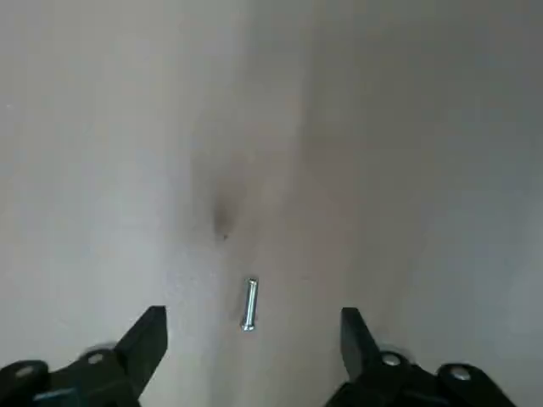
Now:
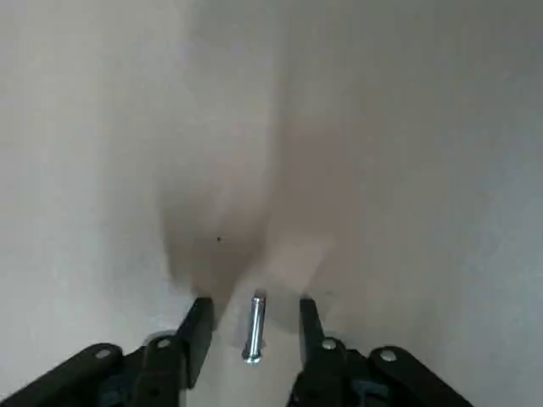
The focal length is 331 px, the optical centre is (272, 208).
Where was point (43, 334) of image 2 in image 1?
[89, 308]
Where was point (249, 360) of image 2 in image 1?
[246, 328]
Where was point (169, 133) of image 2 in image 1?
[191, 160]
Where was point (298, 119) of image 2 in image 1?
[282, 152]
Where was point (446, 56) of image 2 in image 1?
[383, 111]
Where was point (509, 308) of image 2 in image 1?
[437, 290]
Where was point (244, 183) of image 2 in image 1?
[244, 196]
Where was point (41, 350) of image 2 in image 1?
[87, 320]
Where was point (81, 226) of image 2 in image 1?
[124, 225]
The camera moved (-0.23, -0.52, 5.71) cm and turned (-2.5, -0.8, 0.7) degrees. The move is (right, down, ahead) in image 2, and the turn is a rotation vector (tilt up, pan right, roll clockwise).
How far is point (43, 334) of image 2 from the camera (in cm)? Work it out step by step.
Same point in image 1: (89, 308)
Lens distortion: small
Corrected for the turn = (89, 308) rotated by (2.5, 0.8, -0.7) degrees = (98, 294)
Parallax in x = 98 − 43 = 55 px
Pixels from centre = 98 − 272 = -174 px
Depth = (focal length × move right − pixels from centre × move ahead) / parallax = (331 × (-0.23) − (-174) × 5.71) / 55 = (-76.13 − (-993.54)) / 55 = 917.41 / 55 = 16.7 cm
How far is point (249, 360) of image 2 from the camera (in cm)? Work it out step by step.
Same point in image 1: (246, 328)
Lens distortion: small
Corrected for the turn = (246, 328) rotated by (2.5, 0.8, -0.7) degrees = (252, 312)
Parallax in y = 312 − 360 = -48 px
Pixels from centre = 312 − 208 = 104 px
Depth = (focal length × move down − pixels from centre × move ahead) / parallax = (331 × (-0.52) − 104 × 5.71) / (-48) = (-172.12 − 593.84) / (-48) = -765.96 / (-48) = 16.0 cm
